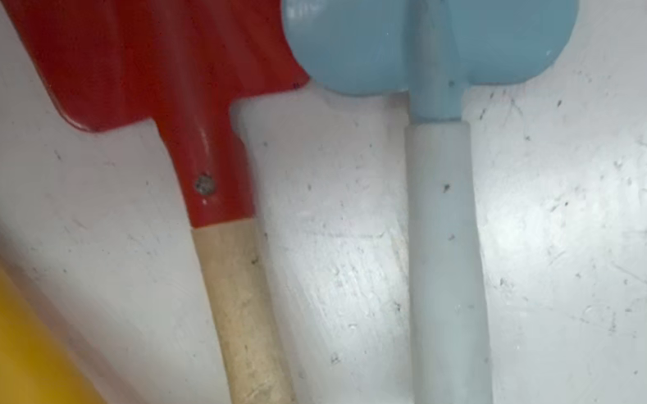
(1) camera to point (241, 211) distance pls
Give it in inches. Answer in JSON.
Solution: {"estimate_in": 6.2}
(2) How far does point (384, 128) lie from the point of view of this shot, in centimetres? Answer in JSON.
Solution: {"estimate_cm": 16.2}
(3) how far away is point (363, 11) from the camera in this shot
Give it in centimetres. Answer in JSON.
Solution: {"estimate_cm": 14.6}
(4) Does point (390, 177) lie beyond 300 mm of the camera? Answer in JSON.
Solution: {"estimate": false}
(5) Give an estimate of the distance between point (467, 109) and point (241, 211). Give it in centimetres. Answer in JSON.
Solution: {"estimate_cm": 6.8}
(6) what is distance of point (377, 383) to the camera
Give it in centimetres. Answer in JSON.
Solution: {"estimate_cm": 18.7}
